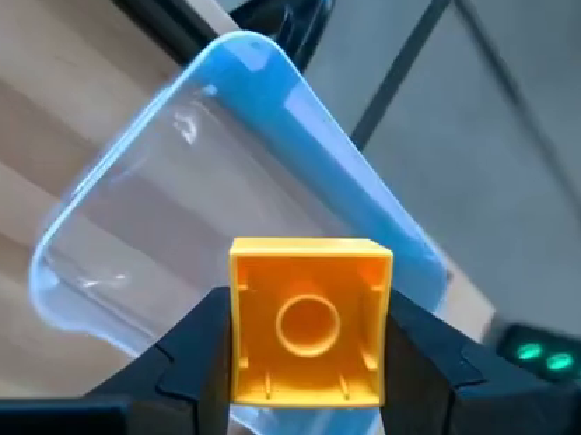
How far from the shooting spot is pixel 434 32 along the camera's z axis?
1.628 meters

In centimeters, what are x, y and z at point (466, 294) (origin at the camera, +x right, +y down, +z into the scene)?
(16.4, 7.3, 43.9)

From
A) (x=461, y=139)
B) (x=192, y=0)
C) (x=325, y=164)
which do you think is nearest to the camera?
(x=192, y=0)

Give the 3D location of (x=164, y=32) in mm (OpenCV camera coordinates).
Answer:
(-66, -96, 233)

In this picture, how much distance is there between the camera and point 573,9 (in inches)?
86.85

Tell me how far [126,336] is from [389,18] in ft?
4.882

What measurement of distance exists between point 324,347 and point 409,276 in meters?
0.221

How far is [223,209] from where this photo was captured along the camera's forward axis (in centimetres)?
27.6

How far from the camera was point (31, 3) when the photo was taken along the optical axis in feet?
0.678

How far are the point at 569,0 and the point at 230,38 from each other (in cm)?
255.2

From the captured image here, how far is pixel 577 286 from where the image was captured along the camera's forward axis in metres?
2.438

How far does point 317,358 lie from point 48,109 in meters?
0.192

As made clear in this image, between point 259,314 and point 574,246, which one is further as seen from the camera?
point 574,246

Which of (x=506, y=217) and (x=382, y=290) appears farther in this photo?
(x=506, y=217)

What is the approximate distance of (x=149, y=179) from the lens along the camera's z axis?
0.247 metres

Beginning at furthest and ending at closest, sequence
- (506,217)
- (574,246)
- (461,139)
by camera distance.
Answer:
(574,246) > (506,217) > (461,139)

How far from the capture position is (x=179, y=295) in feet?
0.869

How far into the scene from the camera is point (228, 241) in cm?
28.1

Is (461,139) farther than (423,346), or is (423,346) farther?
(461,139)

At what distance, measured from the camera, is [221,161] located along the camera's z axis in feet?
0.890

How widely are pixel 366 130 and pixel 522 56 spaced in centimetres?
97.3

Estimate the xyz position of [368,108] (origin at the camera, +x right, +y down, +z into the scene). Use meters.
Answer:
(0.243, -0.343, 1.468)

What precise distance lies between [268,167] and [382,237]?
9.0 cm
